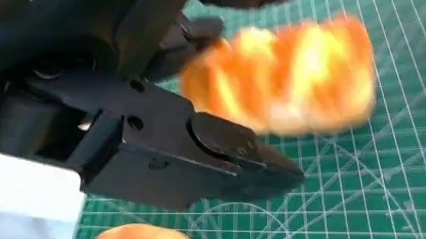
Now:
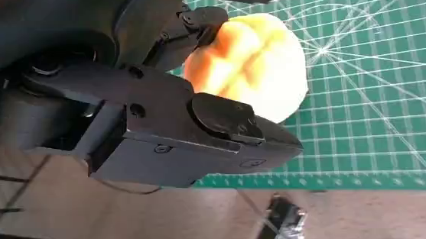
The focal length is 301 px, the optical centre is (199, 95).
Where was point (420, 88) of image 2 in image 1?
out of view
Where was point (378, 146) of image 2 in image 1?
out of view
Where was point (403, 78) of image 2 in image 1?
out of view
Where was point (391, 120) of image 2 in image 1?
out of view
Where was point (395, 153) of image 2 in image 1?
out of view
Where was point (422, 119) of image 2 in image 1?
out of view
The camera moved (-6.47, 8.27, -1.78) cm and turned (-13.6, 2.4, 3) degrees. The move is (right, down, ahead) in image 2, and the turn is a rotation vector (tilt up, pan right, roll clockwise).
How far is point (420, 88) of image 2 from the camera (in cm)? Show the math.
In image 1: out of view, so can't triangulate
Estimated depth ~ 16.2 cm
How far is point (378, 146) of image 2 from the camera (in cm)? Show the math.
In image 1: out of view, so can't triangulate
Estimated depth ~ 16.3 cm
